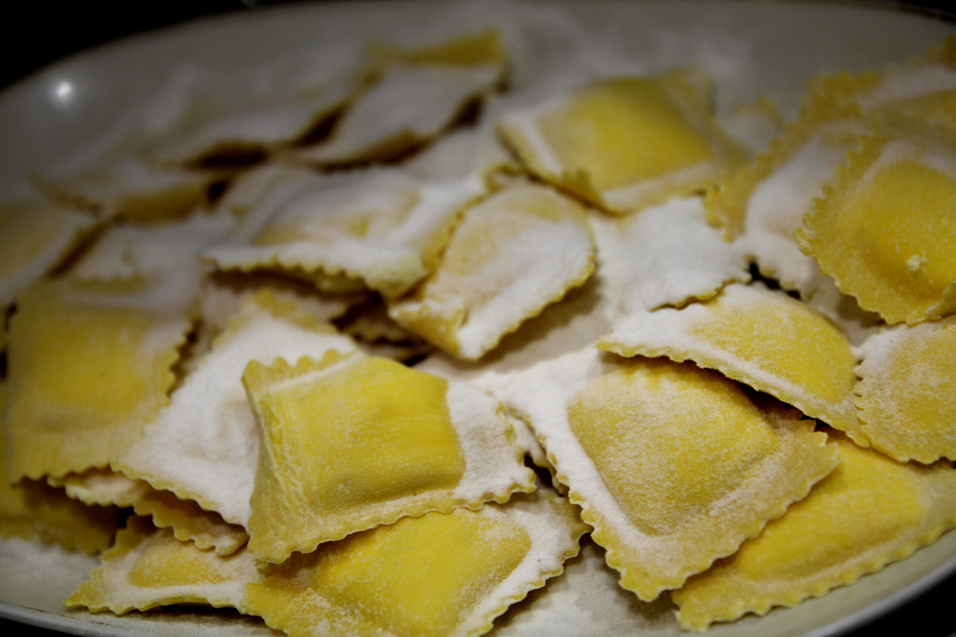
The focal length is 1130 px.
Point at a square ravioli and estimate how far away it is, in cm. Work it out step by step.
Position in the image: (666, 459)
Edge pixels: (509, 402), (790, 502)
Apparent span = sqrt((790 - 509)**2 + (502 - 402)**2) = 298 px
True span ~ 5.4 cm
Depth = focal length * true span / apparent span = 1130 * 5.4 / 298 = 20.5 cm
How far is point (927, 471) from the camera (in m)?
0.197
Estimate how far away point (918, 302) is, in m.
0.210
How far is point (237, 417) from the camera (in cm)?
23.0
